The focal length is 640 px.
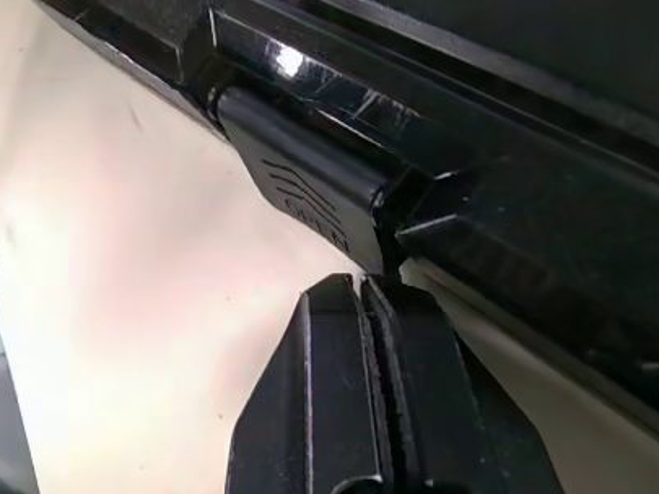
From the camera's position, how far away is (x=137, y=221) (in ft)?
0.44

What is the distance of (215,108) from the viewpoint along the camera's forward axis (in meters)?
0.09

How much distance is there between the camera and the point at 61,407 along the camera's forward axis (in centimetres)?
12.6

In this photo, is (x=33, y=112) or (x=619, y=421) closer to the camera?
(x=619, y=421)

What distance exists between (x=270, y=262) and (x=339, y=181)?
0.136ft

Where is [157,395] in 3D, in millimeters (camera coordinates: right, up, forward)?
(-32, -28, 117)

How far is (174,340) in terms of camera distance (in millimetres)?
120

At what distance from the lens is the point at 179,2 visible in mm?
101

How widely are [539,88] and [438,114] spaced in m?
0.01

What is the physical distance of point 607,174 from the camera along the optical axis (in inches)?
2.73

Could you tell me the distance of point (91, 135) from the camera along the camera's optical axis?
0.492ft

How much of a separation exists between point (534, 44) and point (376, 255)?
0.102ft

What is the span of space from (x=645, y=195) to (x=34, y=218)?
5.18 inches

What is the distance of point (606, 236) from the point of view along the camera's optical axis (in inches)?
2.67

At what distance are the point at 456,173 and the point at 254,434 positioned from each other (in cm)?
3.6

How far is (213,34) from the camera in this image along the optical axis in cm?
9.5

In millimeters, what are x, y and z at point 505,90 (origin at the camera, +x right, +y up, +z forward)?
(20, 18, 75)

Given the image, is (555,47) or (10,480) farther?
(10,480)

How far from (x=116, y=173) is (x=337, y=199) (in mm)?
80

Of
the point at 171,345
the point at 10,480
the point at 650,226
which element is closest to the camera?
the point at 650,226

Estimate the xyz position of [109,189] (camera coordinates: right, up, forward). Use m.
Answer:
(-0.049, 0.013, 0.142)

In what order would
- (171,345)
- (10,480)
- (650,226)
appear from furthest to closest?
(10,480) → (171,345) → (650,226)

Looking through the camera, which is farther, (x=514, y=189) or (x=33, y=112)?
(x=33, y=112)
